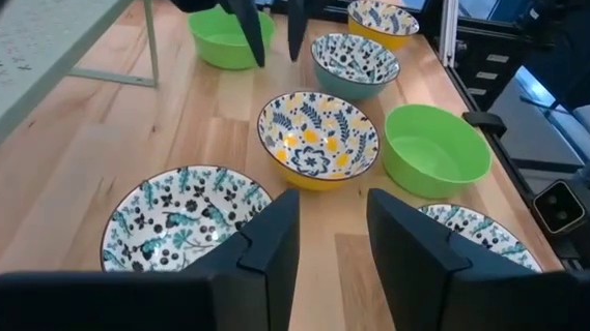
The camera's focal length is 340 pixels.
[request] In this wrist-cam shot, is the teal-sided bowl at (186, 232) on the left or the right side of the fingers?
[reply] Left
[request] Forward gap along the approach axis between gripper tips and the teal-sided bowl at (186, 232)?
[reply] 14.0 centimeters
